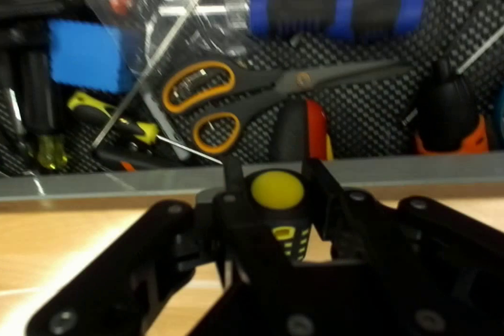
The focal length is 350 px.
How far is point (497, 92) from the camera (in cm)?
30.4
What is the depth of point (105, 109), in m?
0.334
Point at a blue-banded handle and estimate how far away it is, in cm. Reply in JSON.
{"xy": [337, 19], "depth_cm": 26.9}
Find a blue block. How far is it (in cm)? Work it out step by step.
Location: (84, 56)
Edges: (50, 52), (125, 60)
Size in the image = √((125 − 50)² + (60 − 52)²) = 75 px
True size ≈ 6.5 cm
Distance from the camera = focal length × true size ÷ size in the image = 350 × 6.5 ÷ 75 = 30.3 cm
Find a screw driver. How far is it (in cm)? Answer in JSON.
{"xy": [278, 203], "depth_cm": 14.1}
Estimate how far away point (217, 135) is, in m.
0.339
